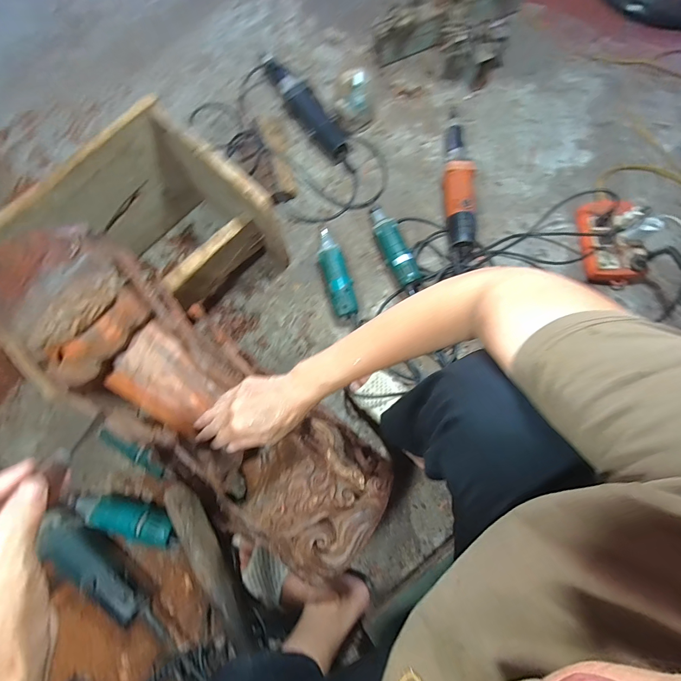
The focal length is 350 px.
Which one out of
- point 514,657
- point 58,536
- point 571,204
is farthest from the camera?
point 571,204

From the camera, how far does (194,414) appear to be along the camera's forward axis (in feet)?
1.537

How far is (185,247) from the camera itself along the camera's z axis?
79.2 cm

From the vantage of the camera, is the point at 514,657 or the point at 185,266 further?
the point at 185,266

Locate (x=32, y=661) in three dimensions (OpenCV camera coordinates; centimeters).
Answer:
(-19.8, 20.7, 22.4)

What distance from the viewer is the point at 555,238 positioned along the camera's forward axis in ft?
2.474

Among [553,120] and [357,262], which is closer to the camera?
[357,262]

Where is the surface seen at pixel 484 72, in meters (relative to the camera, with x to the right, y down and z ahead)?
(0.354, -0.657, 0.853)

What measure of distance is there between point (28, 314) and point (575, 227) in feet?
3.256

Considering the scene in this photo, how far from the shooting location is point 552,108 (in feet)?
2.804

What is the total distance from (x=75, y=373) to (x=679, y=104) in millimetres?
1360

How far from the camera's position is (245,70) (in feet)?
3.003

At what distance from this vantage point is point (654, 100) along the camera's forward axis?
33.97 inches

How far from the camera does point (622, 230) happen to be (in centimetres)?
70.4

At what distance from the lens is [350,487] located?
46.8cm

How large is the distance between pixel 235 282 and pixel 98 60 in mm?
833

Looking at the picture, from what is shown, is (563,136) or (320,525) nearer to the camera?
(320,525)

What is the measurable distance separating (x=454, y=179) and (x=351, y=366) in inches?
23.34

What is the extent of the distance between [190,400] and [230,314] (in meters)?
0.312

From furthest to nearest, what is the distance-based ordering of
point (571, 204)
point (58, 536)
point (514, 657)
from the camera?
point (571, 204)
point (58, 536)
point (514, 657)

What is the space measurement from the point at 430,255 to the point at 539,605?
682 millimetres

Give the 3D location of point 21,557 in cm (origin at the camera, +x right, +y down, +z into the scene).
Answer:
(-20.8, 14.1, 22.6)

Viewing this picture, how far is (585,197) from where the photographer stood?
2.455ft
